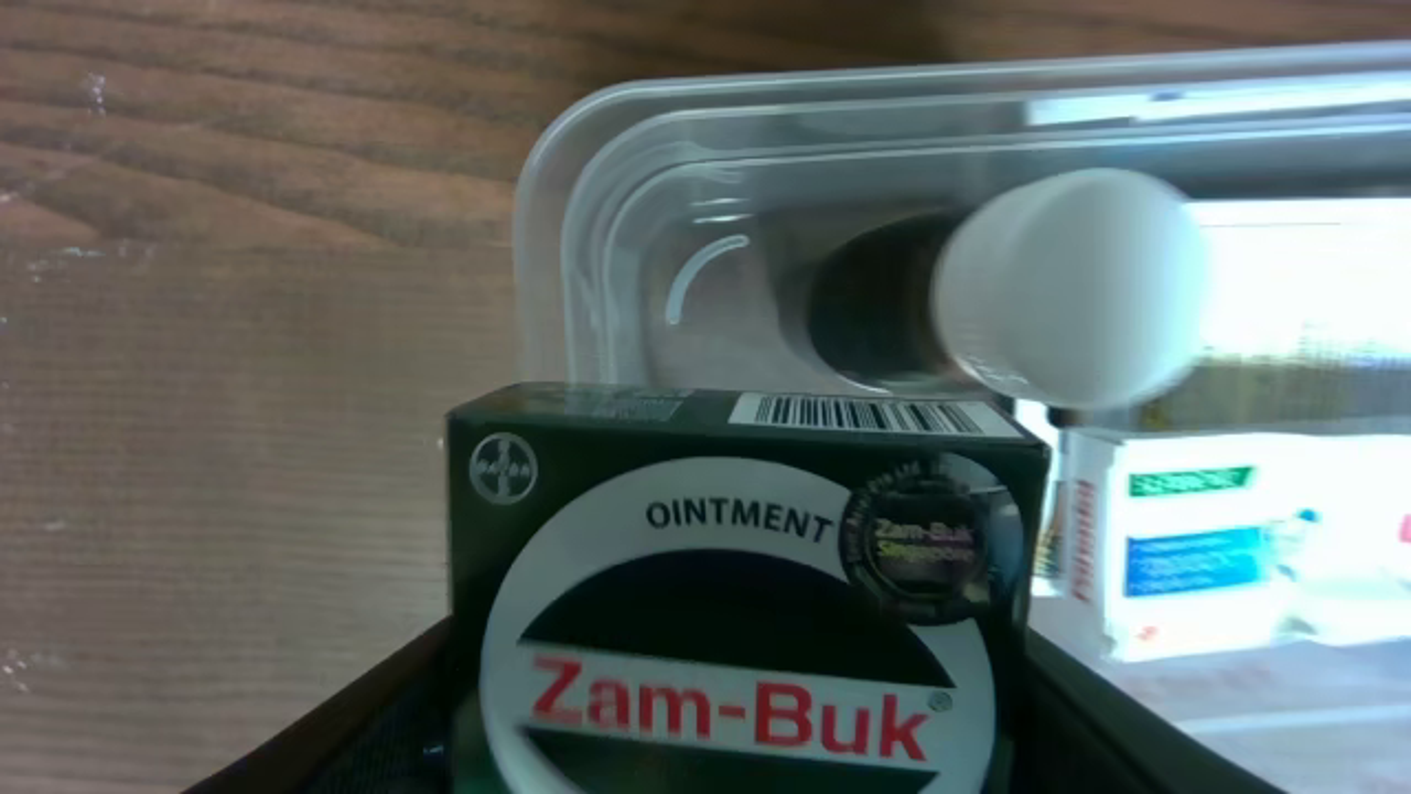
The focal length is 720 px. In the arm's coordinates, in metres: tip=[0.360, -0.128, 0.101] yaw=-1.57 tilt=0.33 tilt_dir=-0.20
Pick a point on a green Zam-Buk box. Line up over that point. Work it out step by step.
Green Zam-Buk box: pixel (741, 559)
Where the gripper would land: (703, 651)
Gap right in the picture ≈ 0.002 m
Gap up in the picture ≈ 0.020 m
Picture right, in the arm's axes = (cos(yaw), sin(yaw)) = (cos(-1.57), sin(-1.57)) = (0.001, -1.000)
Picture up, in the arm's axes = (-sin(yaw), cos(yaw)) = (1.000, 0.001)
Move = gap right × picture right + gap up × picture up = 0.002 × (0.001, -1.000) + 0.020 × (1.000, 0.001) = (0.020, -0.002) m
Goal = tip + move = (0.360, -0.128) + (0.020, -0.002) = (0.380, -0.130) m
Distance to move = √(0.020² + (-0.002)²) = 0.02010 m
Lined up before the move (within 0.02 m)? 0.02010 ≥ 0.02, so no
